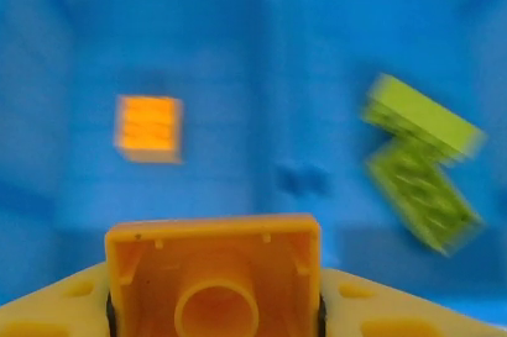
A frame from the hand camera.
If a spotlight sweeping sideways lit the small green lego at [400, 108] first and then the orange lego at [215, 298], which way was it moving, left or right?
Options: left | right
left
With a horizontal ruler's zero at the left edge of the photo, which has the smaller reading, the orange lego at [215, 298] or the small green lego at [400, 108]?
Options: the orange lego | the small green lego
the orange lego
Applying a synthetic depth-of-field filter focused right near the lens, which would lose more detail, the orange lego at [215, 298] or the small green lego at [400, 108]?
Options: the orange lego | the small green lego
the small green lego
